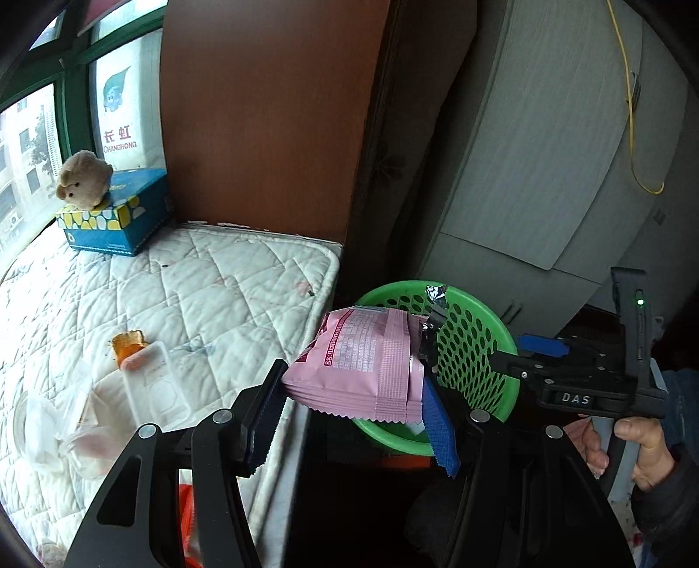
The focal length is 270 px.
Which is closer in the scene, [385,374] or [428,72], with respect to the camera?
[385,374]

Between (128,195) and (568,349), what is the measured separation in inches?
23.12

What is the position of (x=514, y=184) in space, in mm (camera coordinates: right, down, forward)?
(364, -247, 471)

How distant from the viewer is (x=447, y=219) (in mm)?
575

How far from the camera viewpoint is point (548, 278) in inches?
25.37

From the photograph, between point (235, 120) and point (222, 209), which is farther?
point (222, 209)

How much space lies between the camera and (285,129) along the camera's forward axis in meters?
0.274

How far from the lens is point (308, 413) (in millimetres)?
229

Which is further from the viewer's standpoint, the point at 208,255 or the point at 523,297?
the point at 523,297

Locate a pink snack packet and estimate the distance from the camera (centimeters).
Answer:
(363, 363), 11.2 centimeters

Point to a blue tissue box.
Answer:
[118,219]

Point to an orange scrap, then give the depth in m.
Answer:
(128, 342), 0.209 m

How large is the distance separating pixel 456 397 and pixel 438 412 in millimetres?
11

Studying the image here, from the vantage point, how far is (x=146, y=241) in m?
0.335

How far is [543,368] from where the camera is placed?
16.0 cm

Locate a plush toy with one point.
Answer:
(83, 179)

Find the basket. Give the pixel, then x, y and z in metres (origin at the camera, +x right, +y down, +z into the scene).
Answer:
[472, 341], at (0.211, 0.076, 0.422)

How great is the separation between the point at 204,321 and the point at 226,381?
0.258 ft

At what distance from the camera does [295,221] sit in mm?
374

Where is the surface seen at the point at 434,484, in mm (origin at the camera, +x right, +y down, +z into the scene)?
(145, 318, 359)

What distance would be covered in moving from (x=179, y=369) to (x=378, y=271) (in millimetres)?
697

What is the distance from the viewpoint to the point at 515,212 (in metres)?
0.519

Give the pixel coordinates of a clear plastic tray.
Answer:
(155,385)
